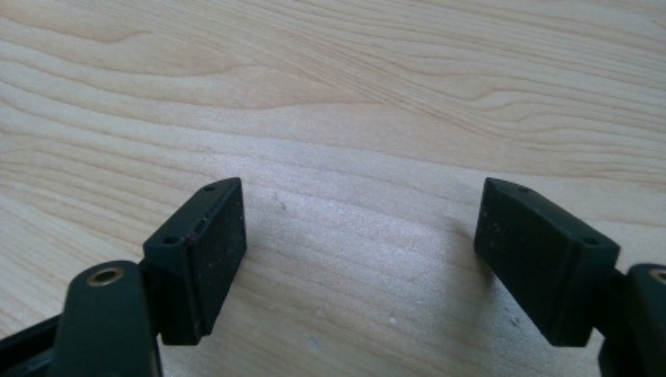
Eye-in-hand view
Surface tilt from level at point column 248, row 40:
0 degrees
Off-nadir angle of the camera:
28 degrees
